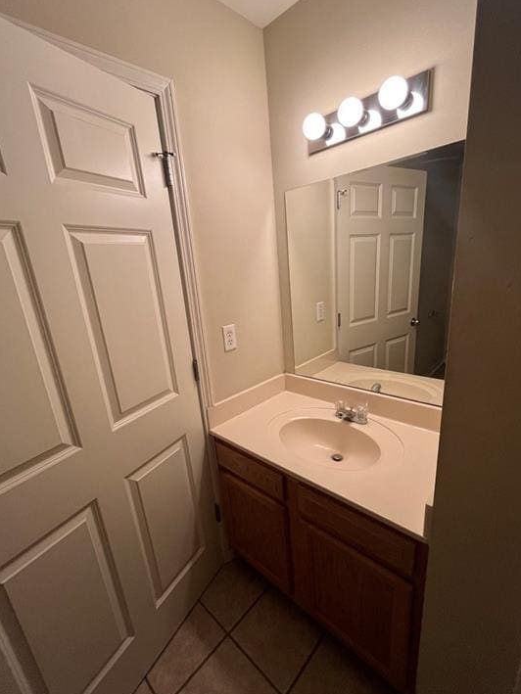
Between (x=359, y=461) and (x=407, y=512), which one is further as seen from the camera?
(x=359, y=461)

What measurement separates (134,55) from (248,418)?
4.38 feet

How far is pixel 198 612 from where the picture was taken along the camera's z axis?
128cm

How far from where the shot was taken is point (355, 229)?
1.31 m

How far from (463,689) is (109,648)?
1.03m

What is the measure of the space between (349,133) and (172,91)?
64cm

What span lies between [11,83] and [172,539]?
4.72 feet

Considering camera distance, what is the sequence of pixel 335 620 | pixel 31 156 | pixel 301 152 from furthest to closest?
1. pixel 301 152
2. pixel 335 620
3. pixel 31 156

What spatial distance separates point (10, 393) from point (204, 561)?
1.14 m

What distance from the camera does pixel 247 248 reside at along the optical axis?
1.35m

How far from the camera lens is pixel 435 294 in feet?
3.79

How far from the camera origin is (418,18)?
937mm

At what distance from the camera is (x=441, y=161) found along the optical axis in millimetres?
1010

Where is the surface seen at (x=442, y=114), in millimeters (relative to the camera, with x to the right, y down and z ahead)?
(565, -722, 949)

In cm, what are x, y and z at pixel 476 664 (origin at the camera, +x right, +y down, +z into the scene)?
(51, 75, 67)

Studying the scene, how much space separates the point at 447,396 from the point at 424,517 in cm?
38

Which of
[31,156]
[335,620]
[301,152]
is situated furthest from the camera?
[301,152]

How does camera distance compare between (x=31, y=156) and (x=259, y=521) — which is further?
(x=259, y=521)

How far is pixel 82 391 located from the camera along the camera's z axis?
0.83 m

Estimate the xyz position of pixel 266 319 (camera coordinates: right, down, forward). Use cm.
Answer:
(3, -13, 149)

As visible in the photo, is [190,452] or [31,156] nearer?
[31,156]

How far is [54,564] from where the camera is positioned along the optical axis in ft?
2.59

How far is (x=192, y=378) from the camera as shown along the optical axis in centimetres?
120
